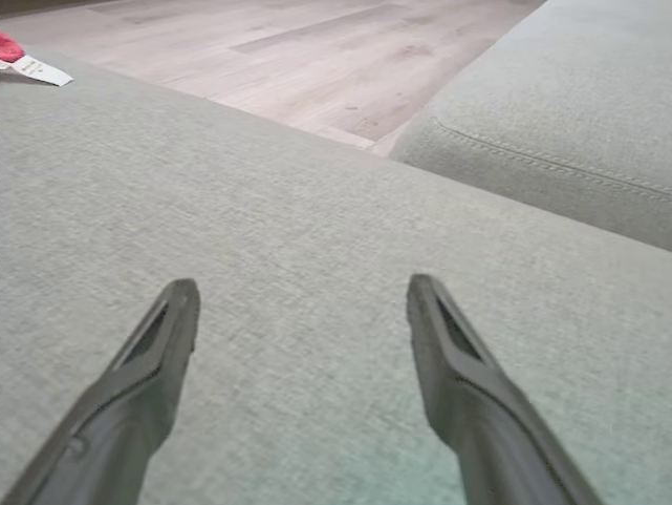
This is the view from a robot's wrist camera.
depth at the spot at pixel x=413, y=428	0.14m
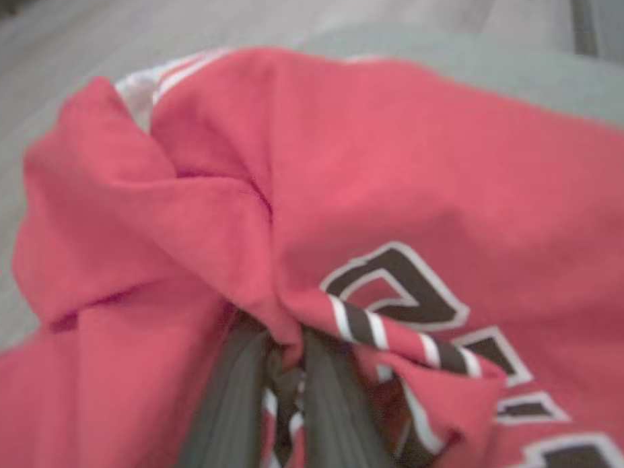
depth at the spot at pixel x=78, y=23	0.93m
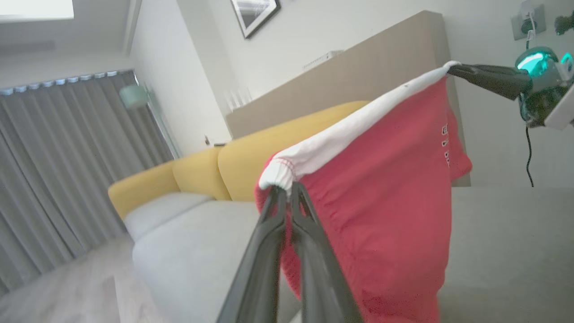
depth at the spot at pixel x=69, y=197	2.55m
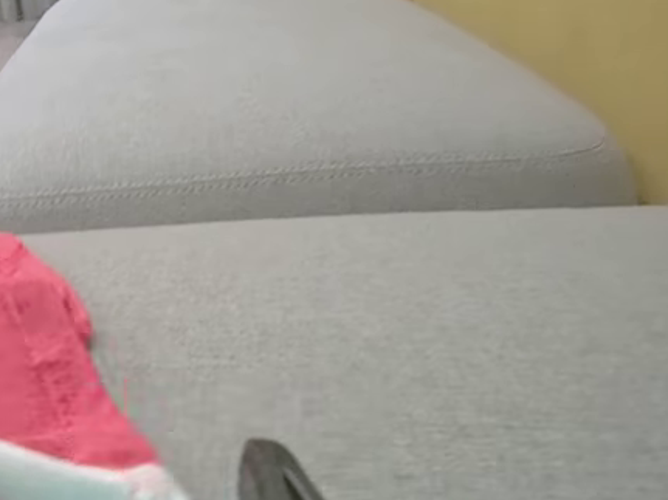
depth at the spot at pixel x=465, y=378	0.27m
